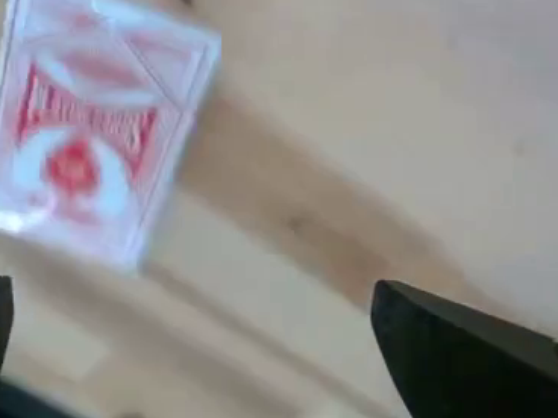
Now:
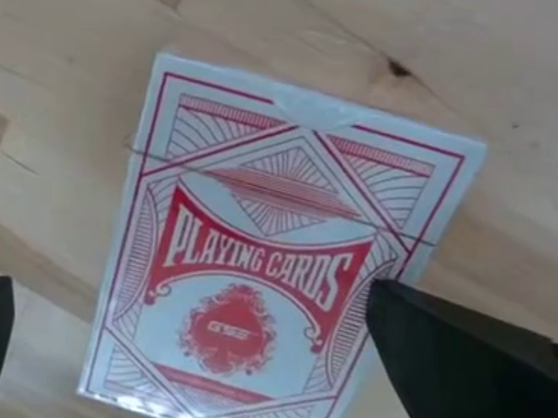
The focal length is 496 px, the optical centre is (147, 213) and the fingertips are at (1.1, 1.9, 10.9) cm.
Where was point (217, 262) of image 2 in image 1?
[61, 119]
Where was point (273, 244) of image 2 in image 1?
[96, 106]
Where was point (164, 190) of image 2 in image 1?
[24, 65]
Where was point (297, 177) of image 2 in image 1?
[107, 58]
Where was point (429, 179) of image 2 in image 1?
[188, 62]
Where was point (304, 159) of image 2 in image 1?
[110, 45]
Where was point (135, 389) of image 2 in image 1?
[11, 213]
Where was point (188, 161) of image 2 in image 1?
[39, 44]
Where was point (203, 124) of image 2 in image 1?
[47, 18]
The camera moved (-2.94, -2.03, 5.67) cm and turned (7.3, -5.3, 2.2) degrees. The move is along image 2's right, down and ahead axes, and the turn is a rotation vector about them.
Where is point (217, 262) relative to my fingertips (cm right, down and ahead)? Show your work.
Same point in image 1: (61, 119)
Lens distortion: small
Corrected for the turn = (61, 119) rotated by (-7.3, 5.3, -2.2) degrees = (106, 186)
Disparity in x = 106 - 217 = -111 px
Pixels from centre = 106 - 147 = -41 px
Depth = (focal length * move right - pixels from centre * move ahead) / disparity = (496 * (-2.94) - (-41) * 5.67) / (-111) = (-1458.24 - (-232.47)) / (-111) = -1225.77 / (-111) = 11.0 cm
Right of the camera = (x - centre x) * depth / focal length = (217 - 147) * 11.0 / 496 = 1.6 cm
Down from the camera = (y - centre y) * depth / focal length = (262 - 213) * 11.0 / 496 = 1.1 cm
Offset = (right, down, depth) - fingertips = (1.6, 1.1, 11.0) - (1.1, 1.9, 10.9) = (0.5, -0.8, 0.1) cm
Between the fingers? yes
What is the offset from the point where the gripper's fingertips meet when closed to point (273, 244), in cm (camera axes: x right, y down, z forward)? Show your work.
Same point in image 1: (96, 106)
Lens distortion: small
Corrected for the turn = (96, 106) rotated by (-7.3, 5.3, -2.2) degrees = (140, 172)
Disparity in x = 140 - 273 = -133 px
Pixels from centre = 140 - 147 = -7 px
Depth = (focal length * move right - pixels from centre * move ahead) / disparity = (496 * (-2.94) - (-7) * 5.67) / (-133) = (-1458.24 - (-39.69)) / (-133) = -1418.55 / (-133) = 10.7 cm
Right of the camera = (x - centre x) * depth / focal length = (273 - 147) * 10.7 / 496 = 2.7 cm
Down from the camera = (y - centre y) * depth / focal length = (244 - 213) * 10.7 / 496 = 0.7 cm
Offset = (right, down, depth) - fingertips = (2.7, 0.7, 10.7) - (1.1, 1.9, 10.9) = (1.6, -1.2, -0.2) cm
Between the fingers? maybe
